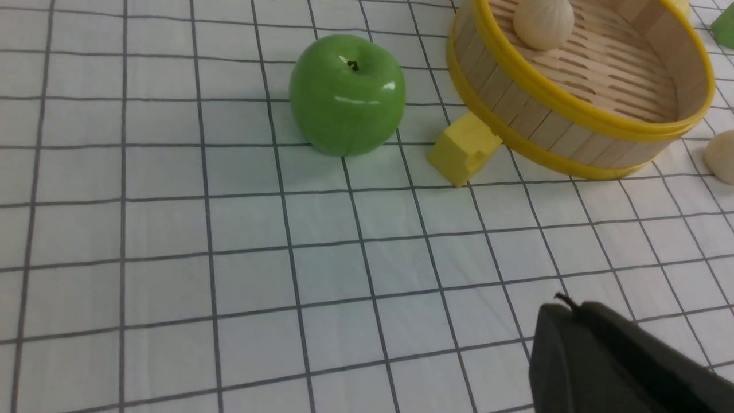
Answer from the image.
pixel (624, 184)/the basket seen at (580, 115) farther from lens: pixel (624, 184)
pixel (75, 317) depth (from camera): 10.9 inches
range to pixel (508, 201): 15.6 inches
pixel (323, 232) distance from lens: 13.4 inches
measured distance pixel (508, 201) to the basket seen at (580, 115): 3.1 inches
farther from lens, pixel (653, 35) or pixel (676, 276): pixel (653, 35)
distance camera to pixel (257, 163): 13.9 inches
